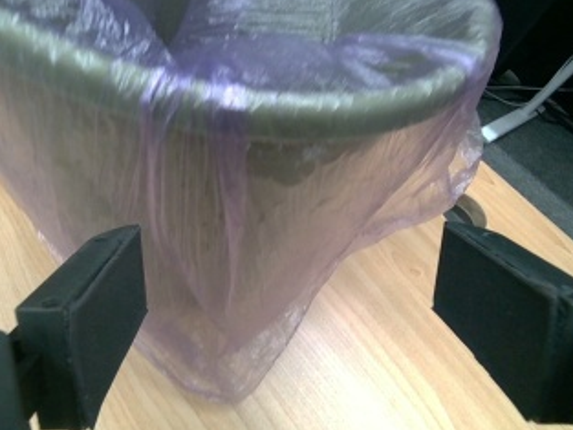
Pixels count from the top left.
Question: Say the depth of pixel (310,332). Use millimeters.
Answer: approx. 277 millimeters

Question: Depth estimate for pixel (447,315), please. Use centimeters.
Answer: approx. 10 centimeters

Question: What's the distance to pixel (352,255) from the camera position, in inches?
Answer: approx. 13 inches

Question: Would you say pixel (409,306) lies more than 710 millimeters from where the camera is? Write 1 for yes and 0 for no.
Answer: 0

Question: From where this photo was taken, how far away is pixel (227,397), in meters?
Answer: approx. 0.24 meters

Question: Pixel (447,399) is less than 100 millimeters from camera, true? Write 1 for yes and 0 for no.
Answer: 0

